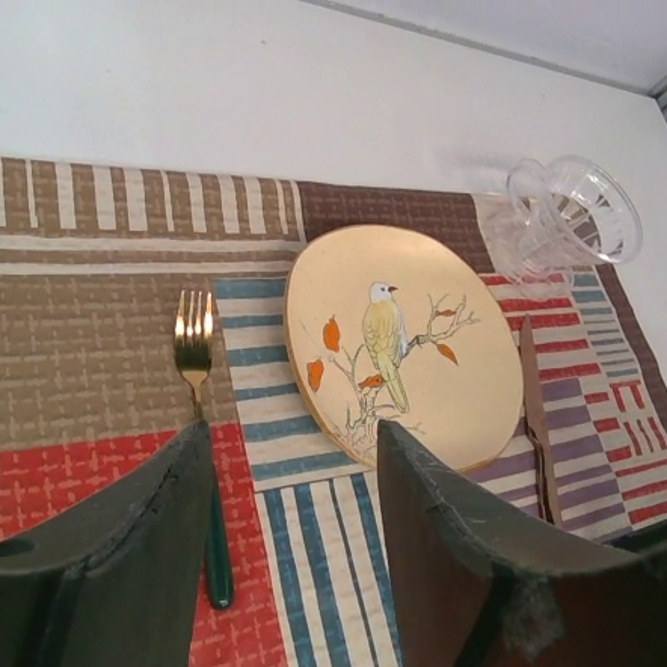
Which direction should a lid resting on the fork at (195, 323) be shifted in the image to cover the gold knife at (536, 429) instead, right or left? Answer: right
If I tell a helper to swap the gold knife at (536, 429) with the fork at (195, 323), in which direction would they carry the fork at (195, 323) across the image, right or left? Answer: right
